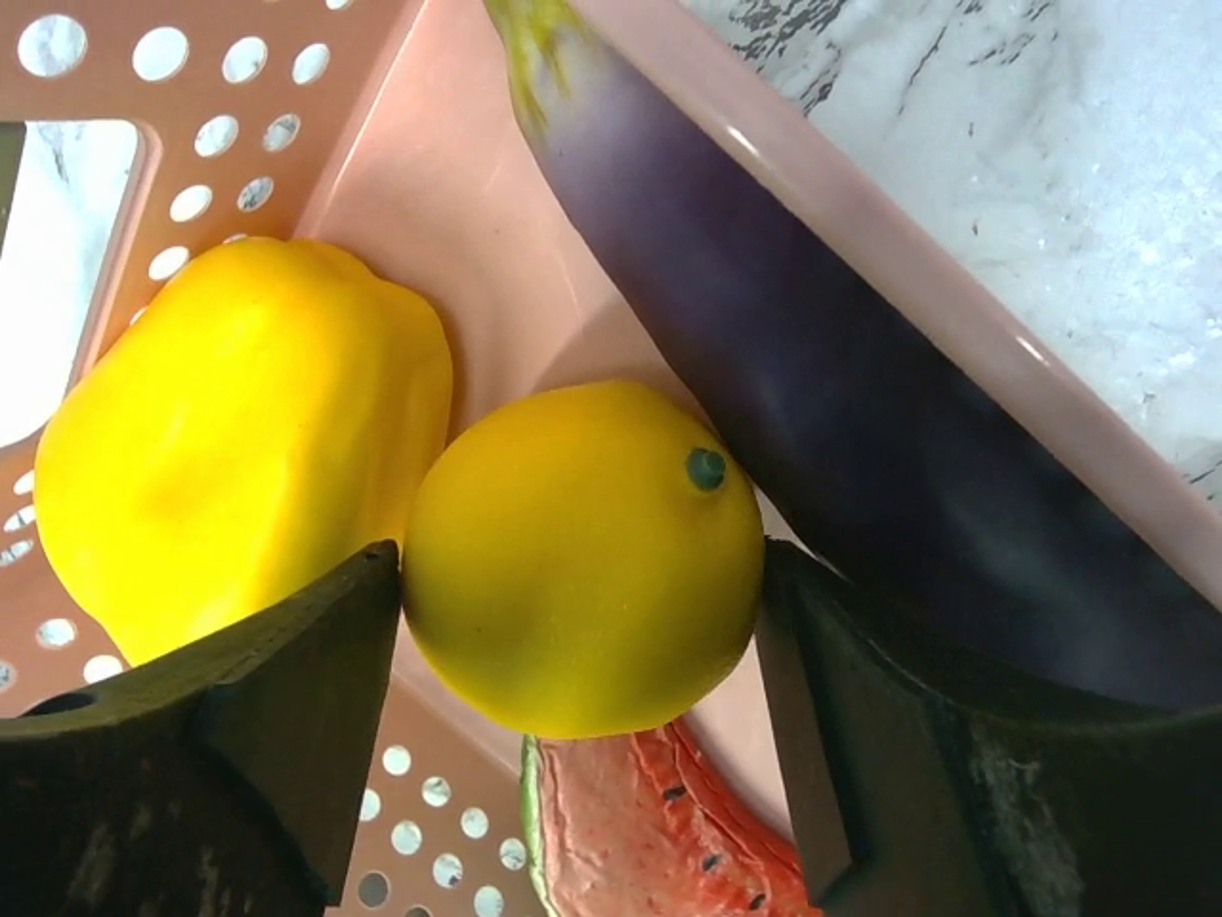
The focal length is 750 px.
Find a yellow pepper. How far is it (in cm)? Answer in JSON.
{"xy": [252, 438], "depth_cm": 13.3}
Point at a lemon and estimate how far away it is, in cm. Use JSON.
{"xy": [583, 549], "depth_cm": 11.3}
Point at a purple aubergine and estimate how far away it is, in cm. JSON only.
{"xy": [898, 469], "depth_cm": 11.2}
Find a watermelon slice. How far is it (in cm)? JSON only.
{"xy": [638, 831], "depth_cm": 19.5}
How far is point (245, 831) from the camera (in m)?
0.08
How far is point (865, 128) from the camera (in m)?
0.13
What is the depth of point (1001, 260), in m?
0.13
